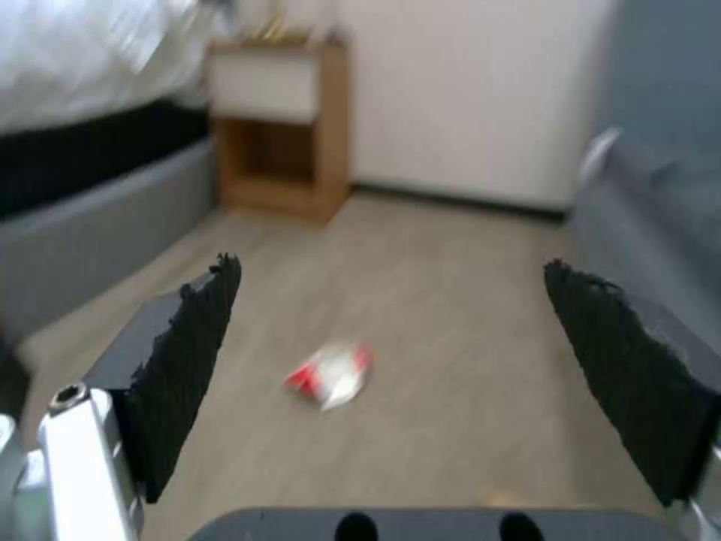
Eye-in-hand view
[request] I'd like the distance from the camera to pixel 577,88.
[reply] 117.7 cm
[request] Judging from the image, how far is the carton scrap at 330,373 from pixel 556,464?
[reply] 40.7 cm
[request] How far into the scene is the carton scrap at 330,373, counting from the camera?
[reply] 70.7 cm
[request] What's the depth of pixel 276,94 in this frame?
[reply] 113.3 cm
